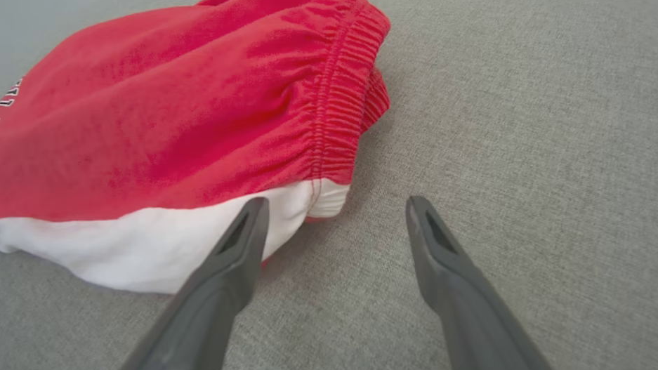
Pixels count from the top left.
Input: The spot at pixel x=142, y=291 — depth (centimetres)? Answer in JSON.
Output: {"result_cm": 13.2}
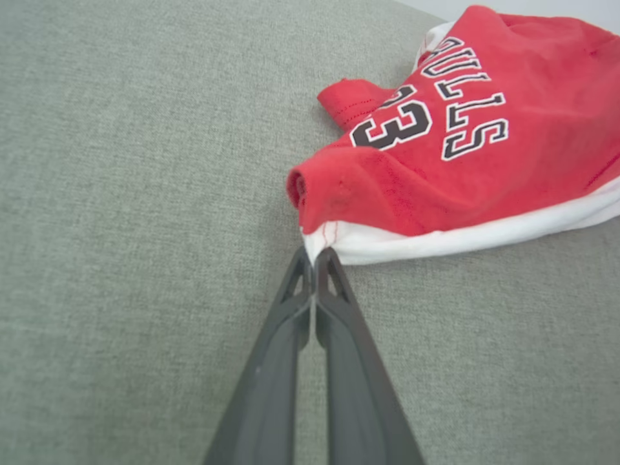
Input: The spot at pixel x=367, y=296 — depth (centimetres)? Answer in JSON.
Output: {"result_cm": 11.8}
